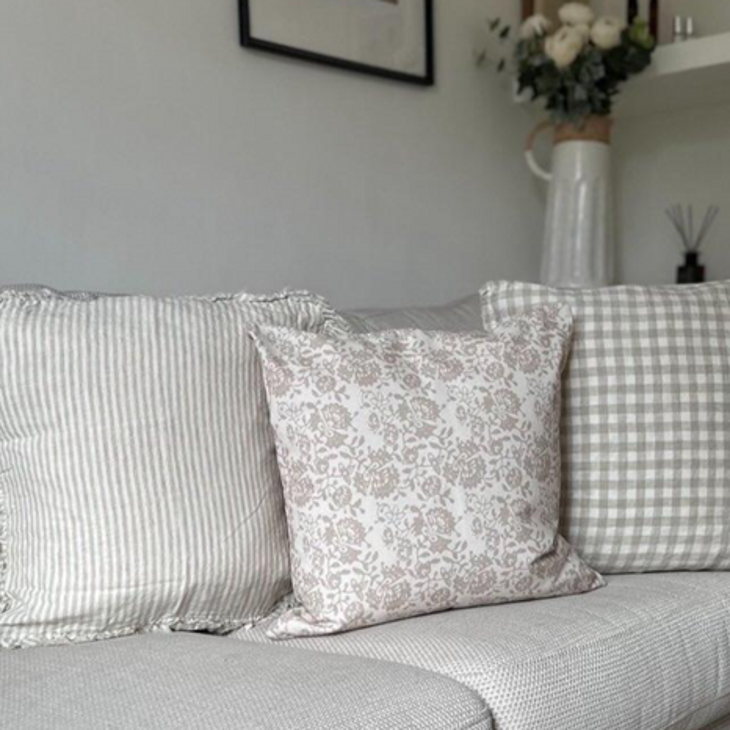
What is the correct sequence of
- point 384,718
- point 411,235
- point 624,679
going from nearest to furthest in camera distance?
1. point 384,718
2. point 624,679
3. point 411,235

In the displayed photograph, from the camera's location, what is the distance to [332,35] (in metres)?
2.59

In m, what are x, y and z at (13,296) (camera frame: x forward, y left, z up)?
(1.44, 0.46, 0.09)

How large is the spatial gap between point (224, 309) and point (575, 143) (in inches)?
68.3

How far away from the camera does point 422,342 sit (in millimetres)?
1567

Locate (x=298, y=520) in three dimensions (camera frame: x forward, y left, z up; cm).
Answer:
(145, 9, -20)

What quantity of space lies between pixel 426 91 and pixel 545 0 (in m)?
0.59

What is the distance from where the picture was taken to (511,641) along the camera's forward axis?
130 centimetres

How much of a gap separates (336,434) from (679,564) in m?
0.58

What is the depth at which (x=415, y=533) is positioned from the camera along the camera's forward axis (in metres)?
1.42

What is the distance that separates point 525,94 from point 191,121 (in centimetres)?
115

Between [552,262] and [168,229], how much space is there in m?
1.18

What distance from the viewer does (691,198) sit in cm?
346

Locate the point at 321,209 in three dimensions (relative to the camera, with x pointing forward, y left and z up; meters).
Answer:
(2.60, 0.10, 0.36)

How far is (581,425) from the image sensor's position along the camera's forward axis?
1.68 m

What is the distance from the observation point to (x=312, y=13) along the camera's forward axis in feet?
8.32

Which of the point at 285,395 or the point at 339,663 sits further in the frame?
the point at 285,395

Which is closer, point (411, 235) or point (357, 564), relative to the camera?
point (357, 564)

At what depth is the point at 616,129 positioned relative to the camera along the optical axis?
355 centimetres

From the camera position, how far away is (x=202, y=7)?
2322 mm

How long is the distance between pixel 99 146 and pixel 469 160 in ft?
3.93

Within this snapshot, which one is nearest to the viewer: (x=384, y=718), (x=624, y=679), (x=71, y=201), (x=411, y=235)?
(x=384, y=718)

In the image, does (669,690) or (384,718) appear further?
(669,690)
